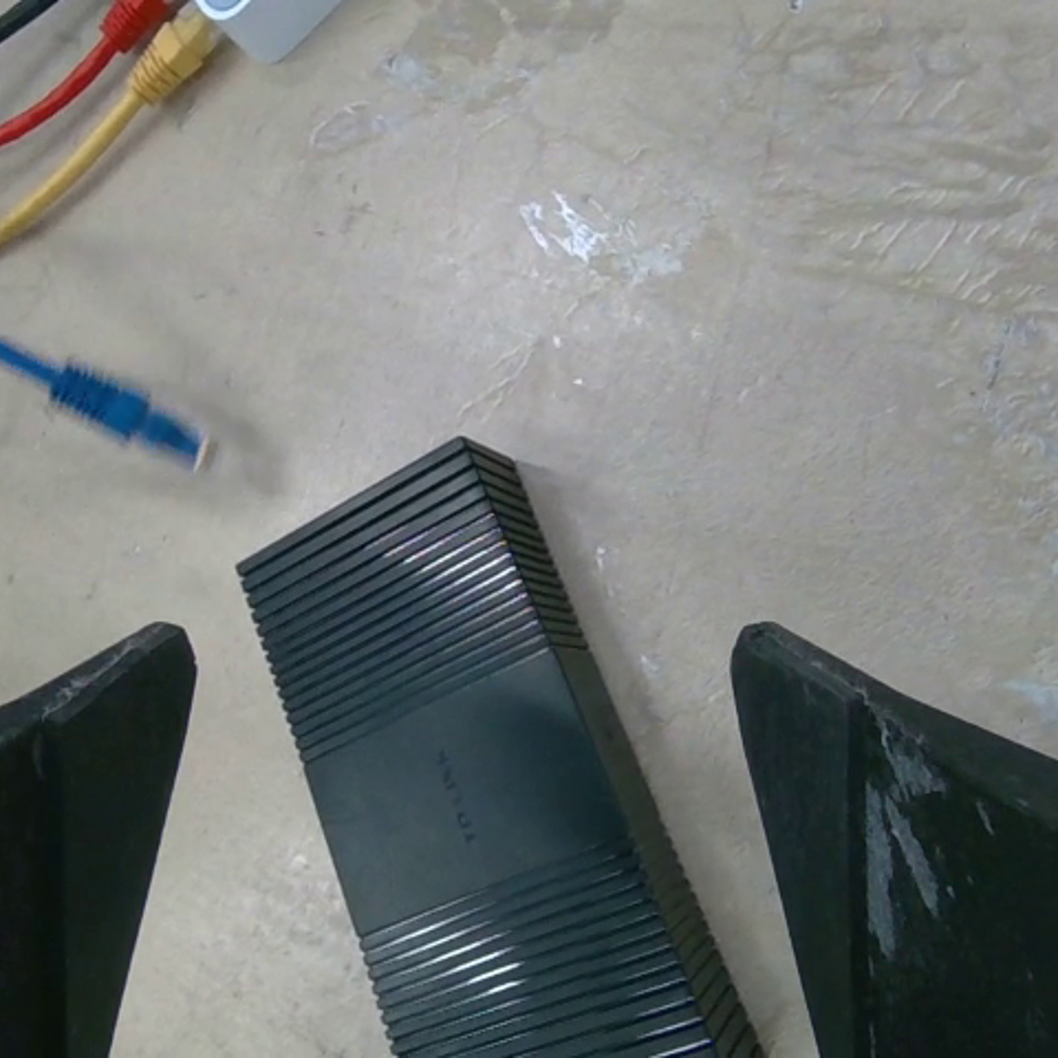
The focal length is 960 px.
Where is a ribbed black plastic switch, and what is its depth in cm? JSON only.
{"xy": [541, 953], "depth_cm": 18.4}
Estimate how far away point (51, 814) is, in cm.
9.8
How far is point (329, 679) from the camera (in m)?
0.213
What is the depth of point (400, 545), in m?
0.209
